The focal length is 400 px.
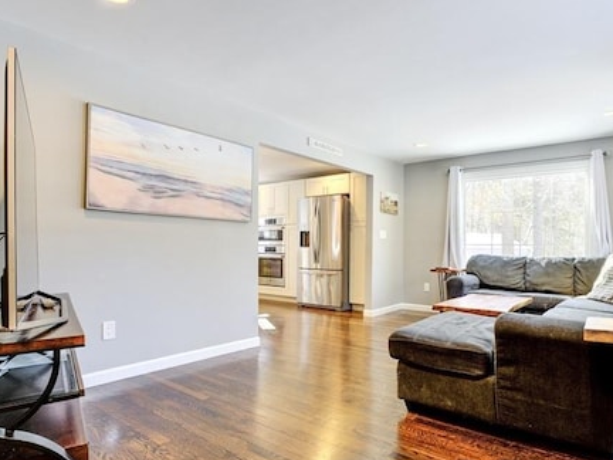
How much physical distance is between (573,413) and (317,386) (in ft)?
5.21

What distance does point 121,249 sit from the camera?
3020mm

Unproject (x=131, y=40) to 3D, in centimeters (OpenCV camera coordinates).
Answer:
(-108, -119, 279)

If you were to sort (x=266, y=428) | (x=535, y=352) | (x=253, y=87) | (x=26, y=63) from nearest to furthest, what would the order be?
(x=535, y=352)
(x=266, y=428)
(x=26, y=63)
(x=253, y=87)

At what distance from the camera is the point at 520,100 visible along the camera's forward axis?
343cm

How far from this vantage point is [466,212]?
5603mm

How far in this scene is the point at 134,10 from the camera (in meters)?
2.46

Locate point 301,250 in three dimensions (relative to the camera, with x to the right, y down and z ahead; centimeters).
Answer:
(-4, 35, 649)

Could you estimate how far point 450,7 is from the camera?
2.21 m

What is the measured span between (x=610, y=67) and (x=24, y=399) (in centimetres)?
386

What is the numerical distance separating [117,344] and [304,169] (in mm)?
4231

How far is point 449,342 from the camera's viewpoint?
202 cm

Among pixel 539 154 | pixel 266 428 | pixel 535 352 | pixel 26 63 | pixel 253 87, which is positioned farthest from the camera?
pixel 539 154

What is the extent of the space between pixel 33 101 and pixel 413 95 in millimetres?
2707

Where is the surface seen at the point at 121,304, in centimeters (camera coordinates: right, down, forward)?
(-128, 54, 299)

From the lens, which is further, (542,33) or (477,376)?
(542,33)

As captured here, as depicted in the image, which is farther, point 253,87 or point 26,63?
point 253,87

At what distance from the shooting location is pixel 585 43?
2480 millimetres

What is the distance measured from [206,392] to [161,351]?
28.3 inches

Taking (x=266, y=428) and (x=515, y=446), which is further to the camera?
(x=266, y=428)

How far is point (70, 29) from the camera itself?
2692mm

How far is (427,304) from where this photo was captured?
5927 millimetres

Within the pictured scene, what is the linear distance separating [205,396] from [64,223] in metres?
1.42
